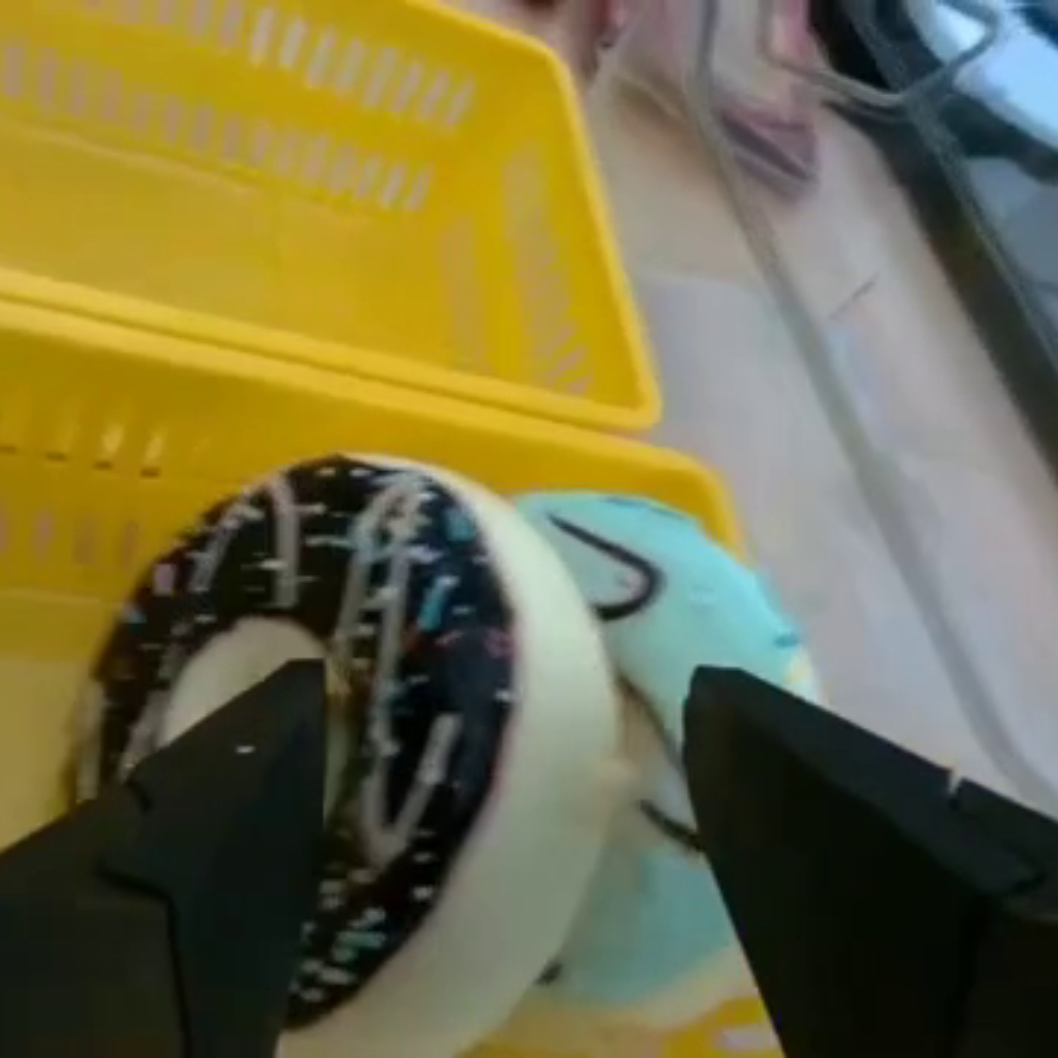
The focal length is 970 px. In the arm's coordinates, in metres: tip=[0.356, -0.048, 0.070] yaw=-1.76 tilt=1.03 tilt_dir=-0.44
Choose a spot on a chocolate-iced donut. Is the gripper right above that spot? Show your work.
Chocolate-iced donut: pixel (351, 739)
Spot straight below the gripper: (505, 702)
Gap right in the picture ≈ -0.016 m
Gap up in the picture ≈ -0.006 m
Picture right, in the arm's axes = (cos(yaw), sin(yaw)) = (cos(-1.76), sin(-1.76)) = (-0.188, -0.982)
Picture up, in the arm's axes = (-sin(yaw), cos(yaw)) = (0.982, -0.188)
Move = gap right × picture right + gap up × picture up = -0.016 × (-0.188, -0.982) + (-0.006) × (0.982, -0.188) = (-0.003, 0.017) m
New position = tip + move = (0.356, -0.048) + (-0.003, 0.017) = (0.353, -0.031) m
Length of the move = √((-0.003)² + 0.017²) = 0.017 m
Lined up (within 0.02 m)? 0.017 < 0.02, so yes
